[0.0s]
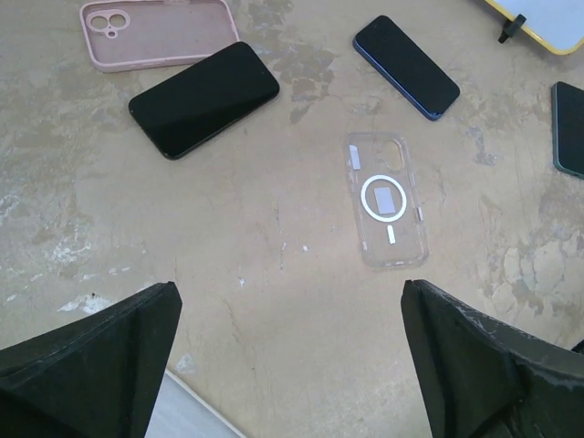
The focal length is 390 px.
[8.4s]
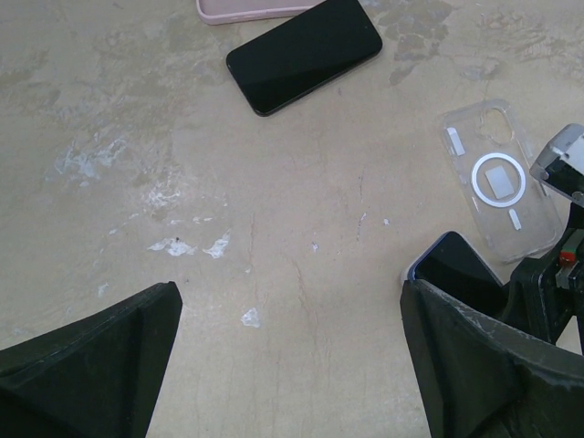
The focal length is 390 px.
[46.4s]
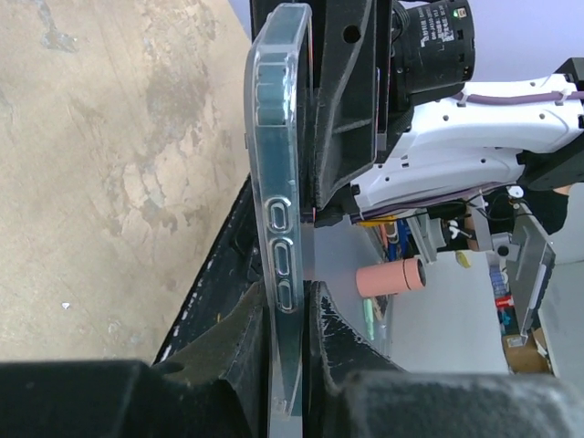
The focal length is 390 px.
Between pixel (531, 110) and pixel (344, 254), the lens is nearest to pixel (531, 110).
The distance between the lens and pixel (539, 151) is 38.6 cm.
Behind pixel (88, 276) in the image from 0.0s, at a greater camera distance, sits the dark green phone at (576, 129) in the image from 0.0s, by 19.8 cm.
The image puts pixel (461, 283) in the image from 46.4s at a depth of 276.7 cm.
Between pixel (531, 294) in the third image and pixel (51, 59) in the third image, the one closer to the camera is pixel (51, 59) in the third image.
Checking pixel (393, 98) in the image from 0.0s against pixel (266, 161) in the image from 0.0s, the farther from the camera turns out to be pixel (393, 98) in the image from 0.0s.
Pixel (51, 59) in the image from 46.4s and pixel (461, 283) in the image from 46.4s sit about 287.8 cm from each other.
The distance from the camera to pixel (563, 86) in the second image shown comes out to 39.2 cm.
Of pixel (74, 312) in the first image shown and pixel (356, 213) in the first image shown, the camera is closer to pixel (74, 312) in the first image shown.
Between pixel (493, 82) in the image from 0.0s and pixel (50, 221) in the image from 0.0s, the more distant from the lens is pixel (493, 82) in the image from 0.0s.
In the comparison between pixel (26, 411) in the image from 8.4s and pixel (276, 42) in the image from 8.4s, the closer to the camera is pixel (26, 411) in the image from 8.4s.
